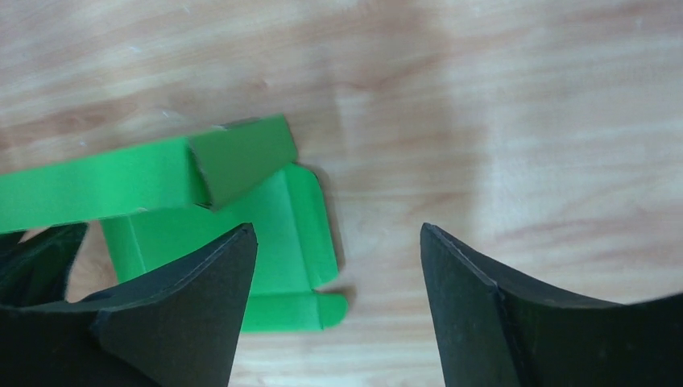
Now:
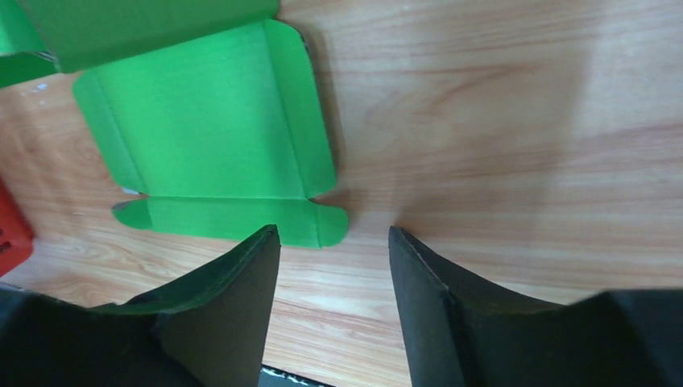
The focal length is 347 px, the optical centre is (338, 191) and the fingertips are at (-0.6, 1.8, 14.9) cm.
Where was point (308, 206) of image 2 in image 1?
[314, 296]
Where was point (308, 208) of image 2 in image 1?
[311, 295]
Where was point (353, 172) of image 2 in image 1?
[351, 267]
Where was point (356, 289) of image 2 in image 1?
[352, 365]
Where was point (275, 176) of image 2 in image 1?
[284, 273]
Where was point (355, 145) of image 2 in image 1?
[351, 246]
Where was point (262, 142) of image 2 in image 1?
[277, 248]
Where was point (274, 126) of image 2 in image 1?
[286, 234]
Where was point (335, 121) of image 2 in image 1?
[336, 230]
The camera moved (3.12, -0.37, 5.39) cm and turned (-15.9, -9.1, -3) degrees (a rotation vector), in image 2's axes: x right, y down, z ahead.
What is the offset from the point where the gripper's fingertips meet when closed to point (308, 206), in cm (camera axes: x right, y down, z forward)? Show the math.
Same point in image 1: (314, 296)
Lens distortion: small
Corrected for the turn = (314, 296) rotated by (15.9, 9.1, 3) degrees = (367, 197)
Parallax in x = 367 - 308 = 59 px
Pixels from centre = 367 - 338 = 29 px
Depth = (focal length * move right - pixels from centre * move ahead) / parallax = (347 * 3.12 - 29 * 5.39) / 59 = (1082.64 - 156.31) / 59 = 926.33 / 59 = 15.7 cm
Right of the camera = (x - centre x) * depth / focal length = (308 - 338) * 15.7 / 347 = -1.4 cm
Down from the camera = (y - centre y) * depth / focal length = (206 - 191) * 15.7 / 347 = 0.7 cm
Offset = (right, down, depth) - fingertips = (-1.4, 0.7, 15.7) - (-0.6, 1.8, 14.9) = (-0.8, -1.1, 0.8) cm
Between the fingers? maybe
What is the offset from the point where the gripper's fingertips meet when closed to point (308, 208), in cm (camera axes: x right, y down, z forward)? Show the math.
Same point in image 1: (311, 295)
Lens distortion: small
Corrected for the turn = (311, 295) rotated by (15.9, 9.1, 3) degrees = (364, 196)
Parallax in x = 364 - 308 = 56 px
Pixels from centre = 364 - 338 = 26 px
Depth = (focal length * move right - pixels from centre * move ahead) / parallax = (347 * 3.12 - 26 * 5.39) / 56 = (1082.64 - 140.14) / 56 = 942.5 / 56 = 16.8 cm
Right of the camera = (x - centre x) * depth / focal length = (308 - 338) * 16.8 / 347 = -1.5 cm
Down from the camera = (y - centre y) * depth / focal length = (208 - 191) * 16.8 / 347 = 0.8 cm
Offset = (right, down, depth) - fingertips = (-1.5, 0.8, 16.8) - (-0.6, 1.8, 14.9) = (-0.9, -1.0, 1.9) cm
Between the fingers? no
